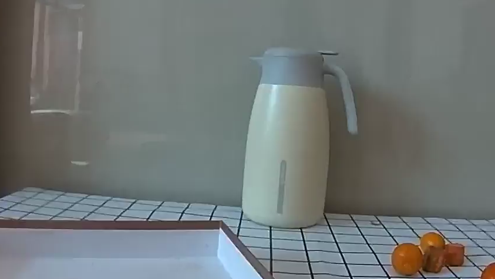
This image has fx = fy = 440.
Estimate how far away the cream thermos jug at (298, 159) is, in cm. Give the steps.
Real span ≈ 27.3 cm
Endpoints: (294, 227), (307, 51)
Span in pixels = √((307 − 294)² + (227 − 51)²) = 176 px
Distance = focal length × real span / span in pixels = 440 × 27.3 / 176 = 68.2 cm
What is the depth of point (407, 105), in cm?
76.6
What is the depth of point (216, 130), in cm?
80.3
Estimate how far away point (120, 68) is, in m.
0.799
